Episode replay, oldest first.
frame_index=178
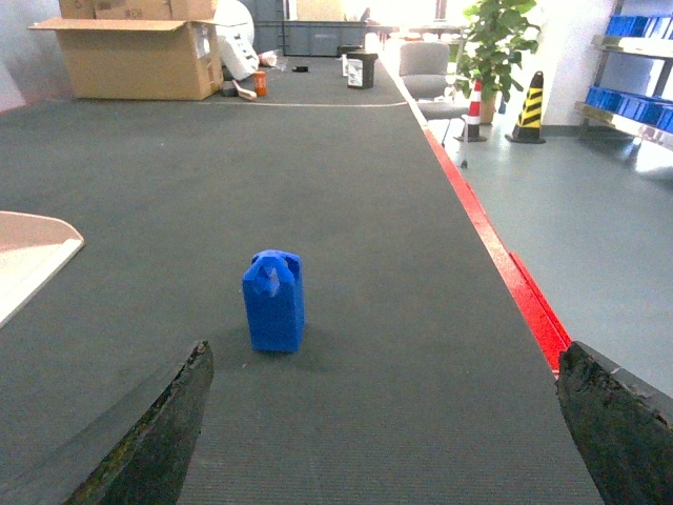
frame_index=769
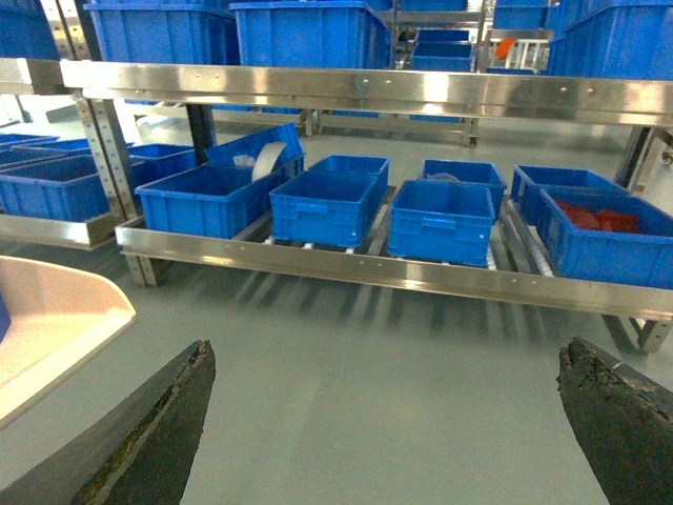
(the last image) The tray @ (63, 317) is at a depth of 318 mm.
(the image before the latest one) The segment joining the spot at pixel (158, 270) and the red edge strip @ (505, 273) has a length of 433 mm.
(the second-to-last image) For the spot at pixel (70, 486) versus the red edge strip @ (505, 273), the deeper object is the red edge strip @ (505, 273).
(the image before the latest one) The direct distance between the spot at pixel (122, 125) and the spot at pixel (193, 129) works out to 211 mm.
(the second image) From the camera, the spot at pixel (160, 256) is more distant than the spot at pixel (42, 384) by 1279 mm.
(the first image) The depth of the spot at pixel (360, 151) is 970 mm.
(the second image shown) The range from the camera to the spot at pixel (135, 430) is 71 mm.
